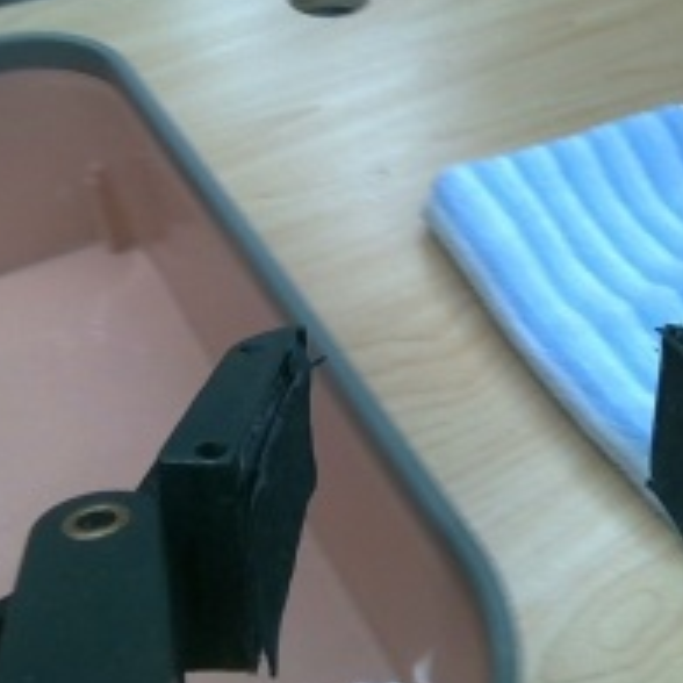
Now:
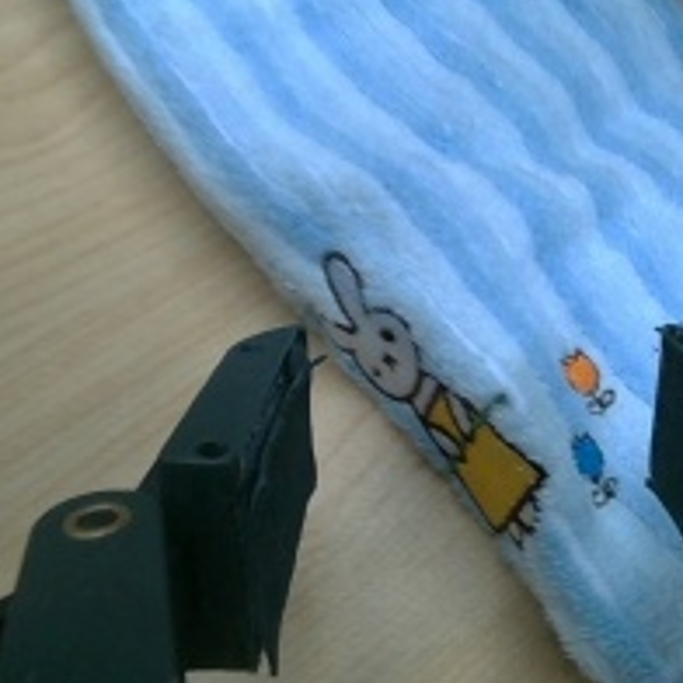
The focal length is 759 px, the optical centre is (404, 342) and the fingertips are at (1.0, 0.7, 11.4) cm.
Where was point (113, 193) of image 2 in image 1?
[521, 423]
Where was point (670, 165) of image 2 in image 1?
out of view
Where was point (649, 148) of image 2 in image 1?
out of view
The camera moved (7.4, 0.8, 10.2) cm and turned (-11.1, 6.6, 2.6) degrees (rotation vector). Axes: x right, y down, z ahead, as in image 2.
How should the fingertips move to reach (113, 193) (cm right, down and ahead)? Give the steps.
Same point in image 1: (521, 423)
Lens distortion: small
Corrected for the turn = (521, 423) rotated by (11.1, -6.6, -2.6) degrees = (433, 272)
Shift in x = 433 - 113 = 320 px
Pixels from centre = 433 - 404 = 29 px
Depth = (focal length * move right - pixels from centre * move ahead) / shift = (759 * 7.4 - 29 * 10.2) / 320 = (5616.6 - 295.8) / 320 = 5320.8 / 320 = 16.6 cm
Right of the camera = (x - centre x) * depth / focal length = (113 - 404) * 16.6 / 759 = -6.4 cm
Down from the camera = (y - centre y) * depth / focal length = (193 - 342) * 16.6 / 759 = -3.3 cm
From the fingertips = (right, down, depth) - fingertips = (-6.4, -3.3, 16.6) - (1.0, 0.7, 11.4) = (-7.4, -4.0, 5.2) cm
Between the fingers? no
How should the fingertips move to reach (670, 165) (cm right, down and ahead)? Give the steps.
Same point in image 1: out of view, so can't triangulate
Estimated depth: about 16.4 cm
Right of the camera = (x - centre x) * depth / focal length = (670 - 404) * 16.4 / 759 = 5.7 cm
Down from the camera = (y - centre y) * depth / focal length = (165 - 342) * 16.4 / 759 = -3.8 cm
From the fingertips = (right, down, depth) - fingertips = (5.7, -3.8, 16.4) - (1.0, 0.7, 11.4) = (4.7, -4.5, 5.0) cm
Between the fingers? no
